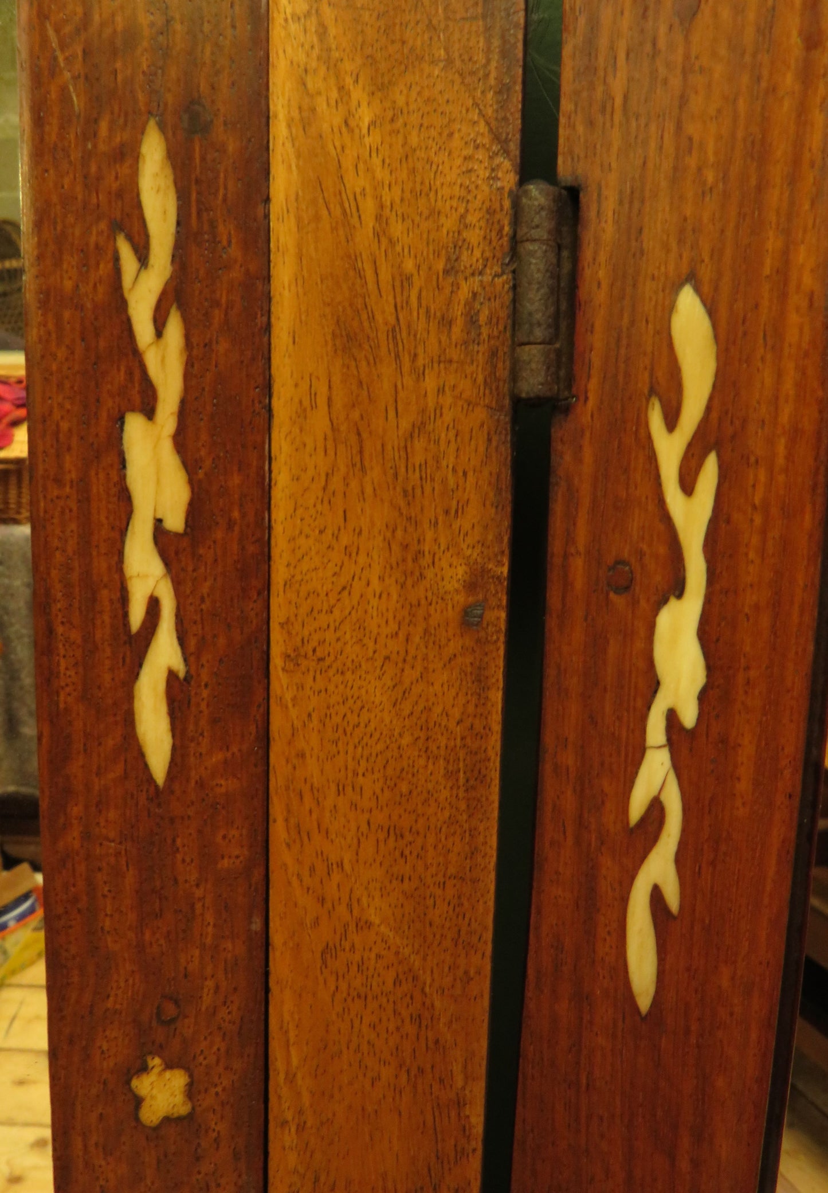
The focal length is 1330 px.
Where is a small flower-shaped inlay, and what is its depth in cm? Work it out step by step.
Location: (161, 1092)
Endpoints: (154, 1056), (166, 1117)
Apparent size = sqrt((166 - 154)^2 + (1117 - 1056)^2) = 62 px
Physical size: about 1.5 cm
Distance = focal length * physical size / apparent size = 1330 * 1.5 / 62 = 32.2 cm
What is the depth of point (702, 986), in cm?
32.0
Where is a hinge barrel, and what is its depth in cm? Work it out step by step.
Location: (543, 293)
Endpoints: (543, 399), (545, 184)
Apparent size = sqrt((545 - 543)^2 + (399 - 184)^2) = 215 px
Physical size: about 4.9 cm
Distance = focal length * physical size / apparent size = 1330 * 4.9 / 215 = 30.3 cm
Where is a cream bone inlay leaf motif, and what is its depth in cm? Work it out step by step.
Location: (674, 642)
Endpoints: (644, 1012), (698, 296)
Apparent size = sqrt((698 - 644)^2 + (1012 - 296)^2) = 718 px
Physical size: about 16.8 cm
Distance = focal length * physical size / apparent size = 1330 * 16.8 / 718 = 31.1 cm
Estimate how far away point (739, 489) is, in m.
0.305
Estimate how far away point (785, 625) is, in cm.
30.7
